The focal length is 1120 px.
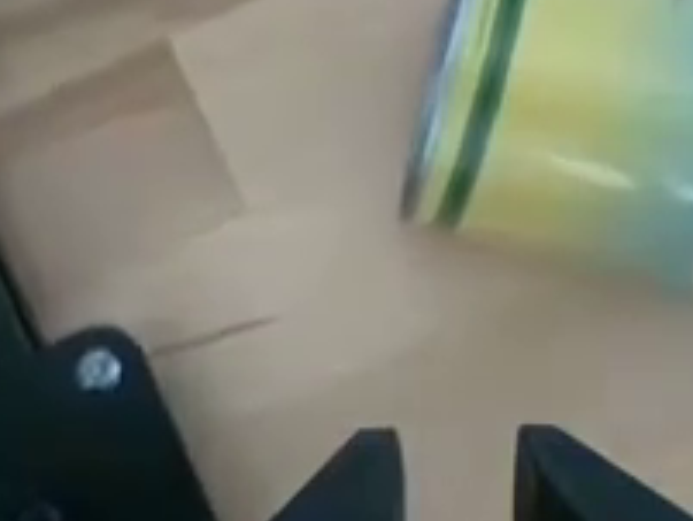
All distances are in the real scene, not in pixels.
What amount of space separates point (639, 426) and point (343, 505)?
20.9 cm

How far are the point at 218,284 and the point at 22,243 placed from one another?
0.164ft

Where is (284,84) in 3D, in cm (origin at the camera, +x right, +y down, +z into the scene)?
(-1.5, -4.4, 27.8)

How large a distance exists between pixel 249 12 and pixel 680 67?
11.2 centimetres

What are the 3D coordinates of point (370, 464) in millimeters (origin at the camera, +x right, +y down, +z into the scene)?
(2, 17, 95)

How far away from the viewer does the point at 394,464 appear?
0.313 feet

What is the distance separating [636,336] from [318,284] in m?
0.080

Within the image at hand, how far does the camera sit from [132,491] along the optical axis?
0.253 metres

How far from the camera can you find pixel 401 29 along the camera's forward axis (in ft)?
0.914

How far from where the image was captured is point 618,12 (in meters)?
0.215

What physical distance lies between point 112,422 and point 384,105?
101mm

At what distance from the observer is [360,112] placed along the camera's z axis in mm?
279

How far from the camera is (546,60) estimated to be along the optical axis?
21.3 centimetres

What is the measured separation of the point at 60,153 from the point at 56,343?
0.052 meters

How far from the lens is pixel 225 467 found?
278 mm

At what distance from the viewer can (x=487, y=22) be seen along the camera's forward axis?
0.215m

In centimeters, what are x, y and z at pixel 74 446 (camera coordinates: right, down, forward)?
(-6.2, 4.2, 25.3)

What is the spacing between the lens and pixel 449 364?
0.278 meters
